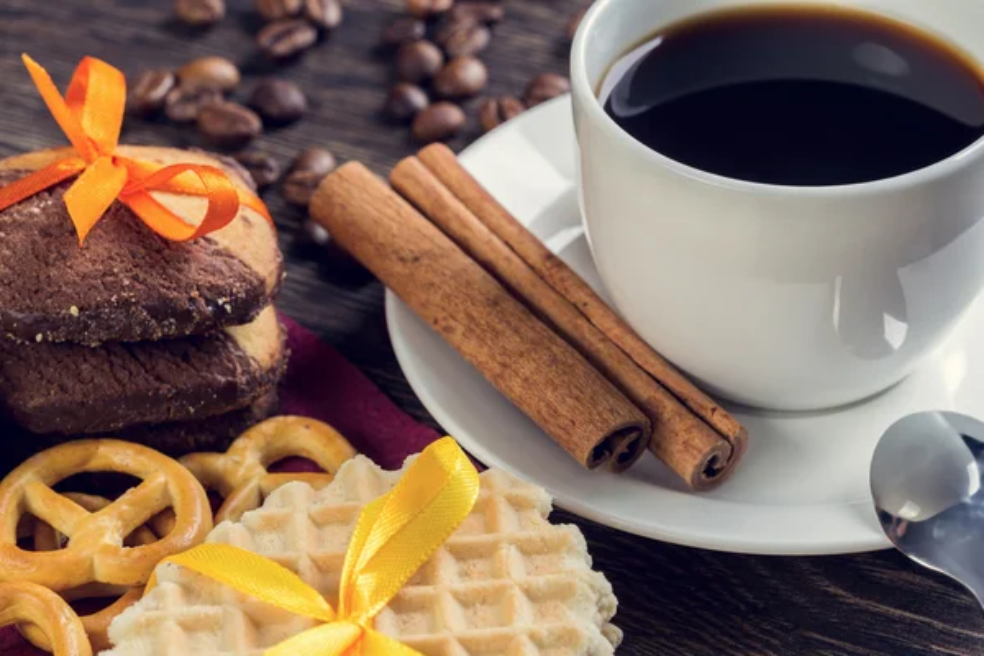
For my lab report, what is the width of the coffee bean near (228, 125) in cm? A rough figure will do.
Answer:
1 cm
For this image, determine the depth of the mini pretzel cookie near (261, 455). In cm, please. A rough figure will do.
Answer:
33 cm
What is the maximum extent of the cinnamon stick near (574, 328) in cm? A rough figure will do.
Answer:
7 cm
